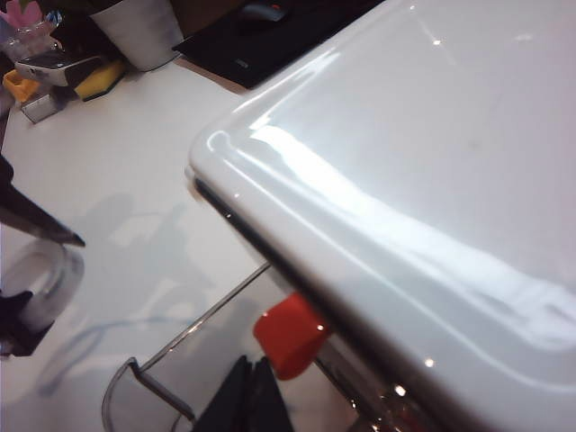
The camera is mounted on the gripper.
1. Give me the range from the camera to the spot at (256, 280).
30.9 centimeters
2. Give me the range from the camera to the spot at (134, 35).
82.0 centimeters
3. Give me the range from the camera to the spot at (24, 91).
108.9 centimeters
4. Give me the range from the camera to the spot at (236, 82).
61.5 centimeters
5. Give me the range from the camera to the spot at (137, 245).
40.7 centimeters
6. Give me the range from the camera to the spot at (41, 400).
30.4 centimeters
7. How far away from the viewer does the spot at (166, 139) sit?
57.1 centimeters
